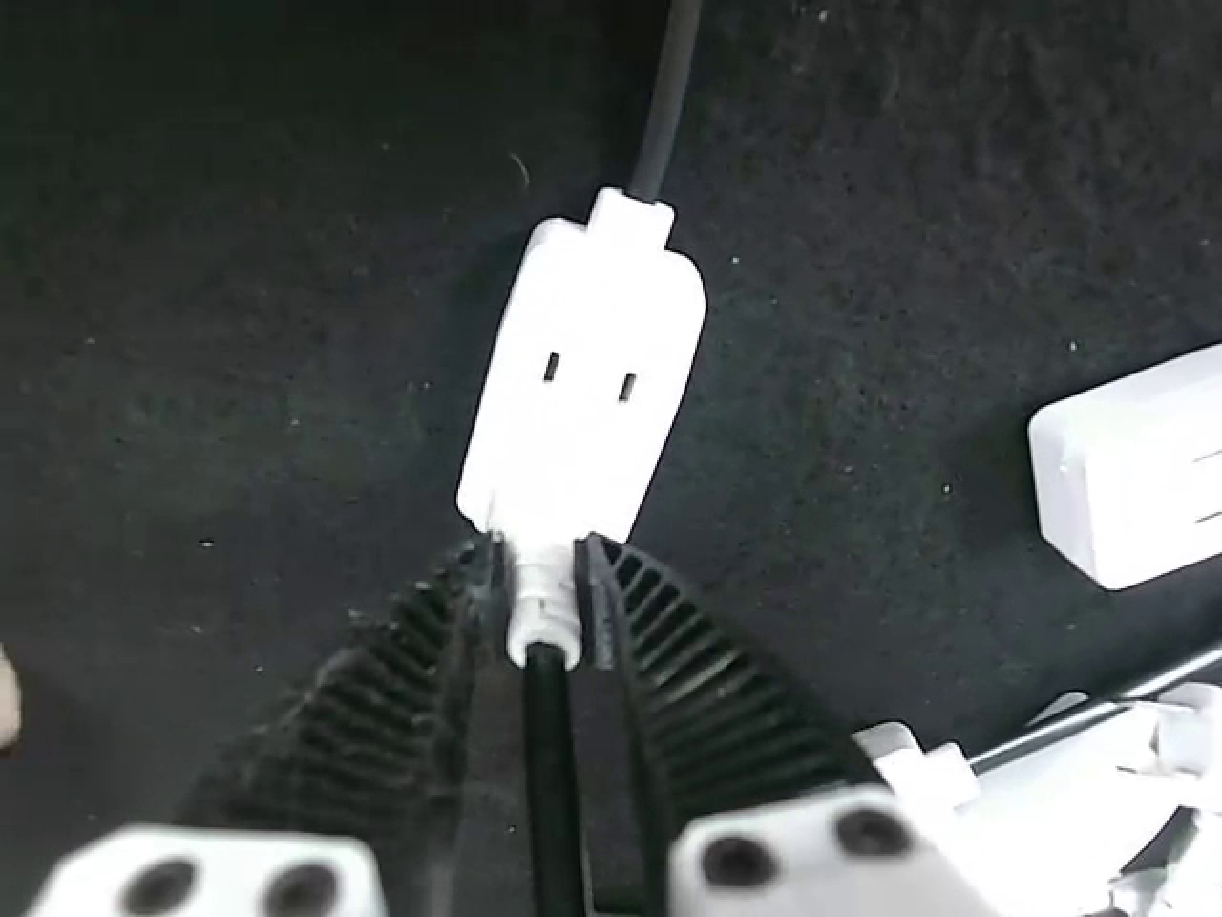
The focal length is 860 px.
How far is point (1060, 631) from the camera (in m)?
0.18
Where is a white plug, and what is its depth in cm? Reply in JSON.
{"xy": [604, 314], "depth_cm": 13.3}
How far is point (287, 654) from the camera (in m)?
0.17
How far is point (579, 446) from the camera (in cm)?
14.0
